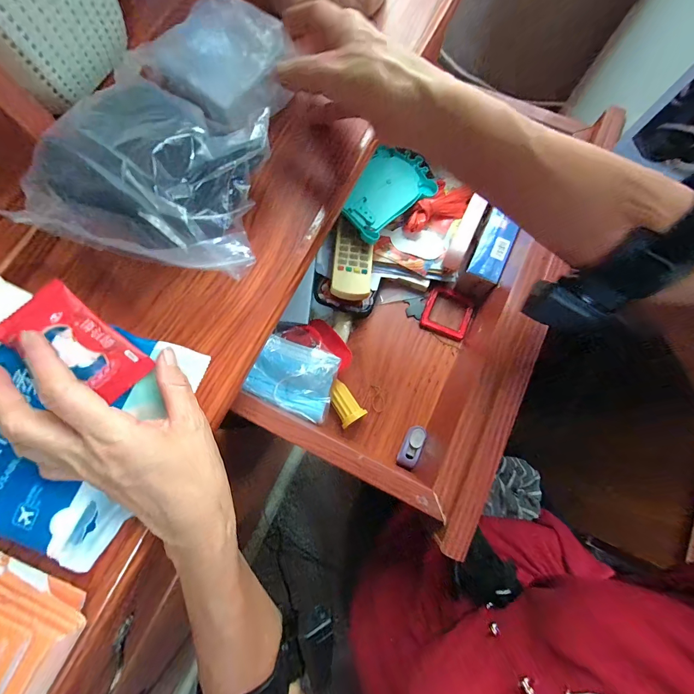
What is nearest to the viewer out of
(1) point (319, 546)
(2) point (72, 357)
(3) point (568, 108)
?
(2) point (72, 357)

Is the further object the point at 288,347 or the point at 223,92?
the point at 288,347

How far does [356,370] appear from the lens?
407 millimetres

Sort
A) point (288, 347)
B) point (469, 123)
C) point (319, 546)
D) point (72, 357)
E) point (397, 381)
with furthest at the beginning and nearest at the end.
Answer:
point (319, 546) → point (397, 381) → point (288, 347) → point (72, 357) → point (469, 123)

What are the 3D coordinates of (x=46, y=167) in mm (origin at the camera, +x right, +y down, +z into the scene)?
(-212, -126, 215)

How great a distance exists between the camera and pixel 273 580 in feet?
2.74

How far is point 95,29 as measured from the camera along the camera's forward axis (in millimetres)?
248

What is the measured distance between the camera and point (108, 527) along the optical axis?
215 millimetres

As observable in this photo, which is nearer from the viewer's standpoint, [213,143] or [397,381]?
[213,143]

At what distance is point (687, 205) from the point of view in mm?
169

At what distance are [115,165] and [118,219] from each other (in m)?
0.03

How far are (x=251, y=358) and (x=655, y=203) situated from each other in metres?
0.28

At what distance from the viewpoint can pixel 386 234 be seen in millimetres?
421

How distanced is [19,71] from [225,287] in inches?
8.29

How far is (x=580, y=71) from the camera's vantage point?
519mm

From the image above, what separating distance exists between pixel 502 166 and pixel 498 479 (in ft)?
1.21

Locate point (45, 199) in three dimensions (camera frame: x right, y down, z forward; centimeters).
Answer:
(-21.7, -10.6, 22.0)

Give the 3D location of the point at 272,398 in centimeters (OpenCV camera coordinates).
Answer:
(-8.3, 5.8, 34.1)

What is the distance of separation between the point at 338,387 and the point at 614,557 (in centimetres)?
47.8

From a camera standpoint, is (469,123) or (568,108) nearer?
(469,123)

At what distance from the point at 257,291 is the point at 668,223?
0.27 metres

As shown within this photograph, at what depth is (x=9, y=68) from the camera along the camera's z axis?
22.3 cm

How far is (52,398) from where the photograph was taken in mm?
167
